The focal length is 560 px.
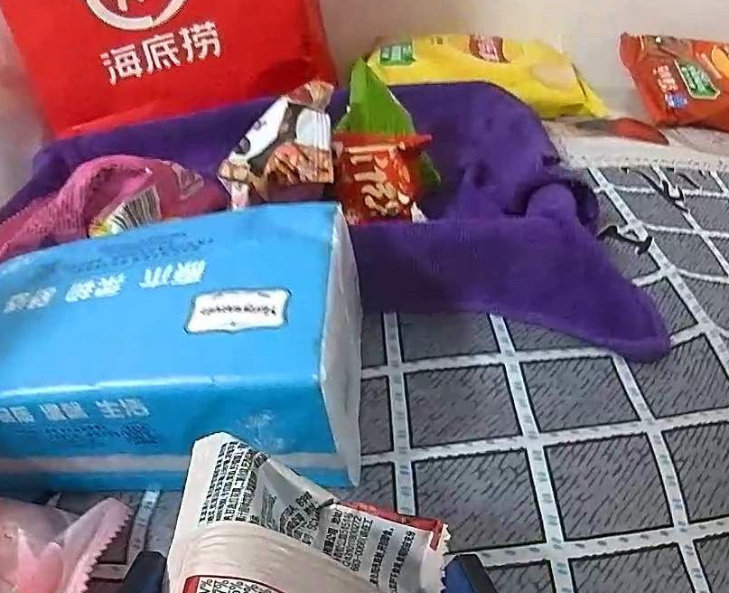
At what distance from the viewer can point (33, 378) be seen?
0.14m

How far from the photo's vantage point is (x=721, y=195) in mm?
279

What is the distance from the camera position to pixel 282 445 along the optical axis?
0.14 meters

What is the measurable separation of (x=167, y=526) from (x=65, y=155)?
34.2 cm

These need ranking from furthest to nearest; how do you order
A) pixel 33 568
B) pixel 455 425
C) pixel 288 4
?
1. pixel 288 4
2. pixel 455 425
3. pixel 33 568

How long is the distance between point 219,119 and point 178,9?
9.2 centimetres

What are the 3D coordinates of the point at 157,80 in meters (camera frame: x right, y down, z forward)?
(-0.149, -0.171, 0.382)

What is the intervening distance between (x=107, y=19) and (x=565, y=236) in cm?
35.2

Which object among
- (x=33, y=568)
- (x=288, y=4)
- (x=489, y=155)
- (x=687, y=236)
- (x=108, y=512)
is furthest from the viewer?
(x=288, y=4)

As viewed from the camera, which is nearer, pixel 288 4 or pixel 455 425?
pixel 455 425

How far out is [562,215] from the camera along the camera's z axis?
0.20 meters

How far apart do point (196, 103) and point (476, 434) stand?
1.086ft

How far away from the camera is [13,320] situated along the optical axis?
0.528 feet

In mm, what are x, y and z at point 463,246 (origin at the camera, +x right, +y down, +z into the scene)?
(37, -19, 206)

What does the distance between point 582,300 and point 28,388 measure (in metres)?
0.19

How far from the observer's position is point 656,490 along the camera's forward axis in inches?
5.80

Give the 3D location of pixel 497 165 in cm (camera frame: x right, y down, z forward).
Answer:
(7.0, -7.1, 28.6)

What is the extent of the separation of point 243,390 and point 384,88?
0.715ft

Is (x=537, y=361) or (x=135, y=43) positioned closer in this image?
(x=537, y=361)

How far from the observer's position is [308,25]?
361 millimetres

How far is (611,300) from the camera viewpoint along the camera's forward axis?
0.20m

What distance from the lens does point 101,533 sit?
14.1 centimetres

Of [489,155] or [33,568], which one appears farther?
[489,155]
